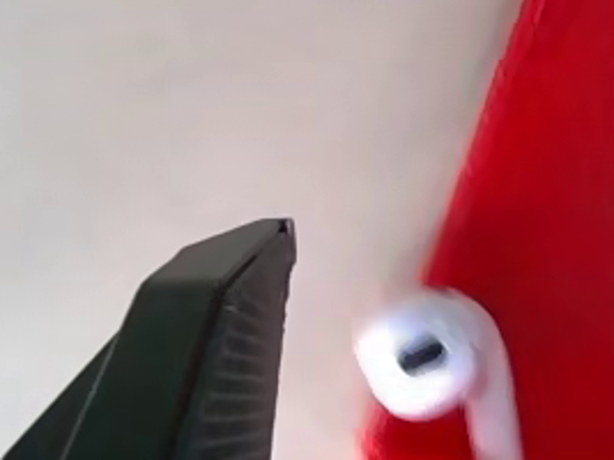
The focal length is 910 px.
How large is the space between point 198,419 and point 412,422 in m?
0.09

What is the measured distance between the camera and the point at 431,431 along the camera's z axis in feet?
0.49

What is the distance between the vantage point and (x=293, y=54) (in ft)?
0.50

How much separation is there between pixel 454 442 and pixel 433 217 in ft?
0.12

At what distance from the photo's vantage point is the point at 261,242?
91 millimetres

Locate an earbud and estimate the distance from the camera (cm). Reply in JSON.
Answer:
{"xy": [438, 371], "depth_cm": 13.8}

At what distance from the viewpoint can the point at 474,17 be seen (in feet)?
0.50

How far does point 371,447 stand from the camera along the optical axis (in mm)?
154

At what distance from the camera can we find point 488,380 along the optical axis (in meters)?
0.14

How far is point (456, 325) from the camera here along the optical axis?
0.14 metres

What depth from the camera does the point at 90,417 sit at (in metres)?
0.07

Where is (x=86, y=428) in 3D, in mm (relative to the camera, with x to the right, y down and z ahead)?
(-15, 14, 68)

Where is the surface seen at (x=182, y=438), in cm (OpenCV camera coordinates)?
(-0.8, 1.4, 6.7)
